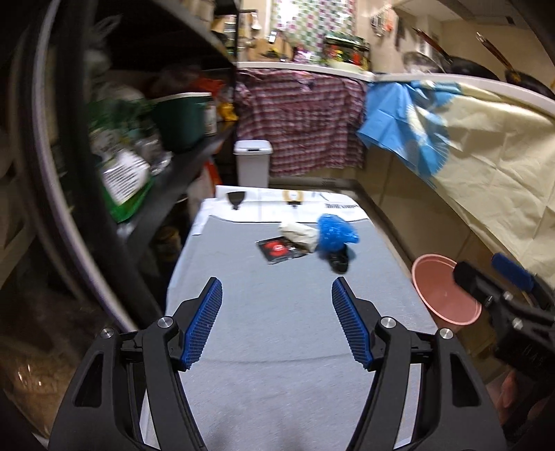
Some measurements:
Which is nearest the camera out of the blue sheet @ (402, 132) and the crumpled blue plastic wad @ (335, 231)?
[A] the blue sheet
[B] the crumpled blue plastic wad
B
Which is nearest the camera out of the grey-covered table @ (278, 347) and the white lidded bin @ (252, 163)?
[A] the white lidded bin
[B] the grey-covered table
B
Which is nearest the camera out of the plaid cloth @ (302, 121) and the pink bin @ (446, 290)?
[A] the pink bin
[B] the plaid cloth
A
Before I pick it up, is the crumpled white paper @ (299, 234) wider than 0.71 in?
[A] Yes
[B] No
A
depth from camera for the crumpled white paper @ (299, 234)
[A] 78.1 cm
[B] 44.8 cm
B
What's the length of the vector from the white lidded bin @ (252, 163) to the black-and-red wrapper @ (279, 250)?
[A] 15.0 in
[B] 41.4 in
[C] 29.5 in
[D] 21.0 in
C
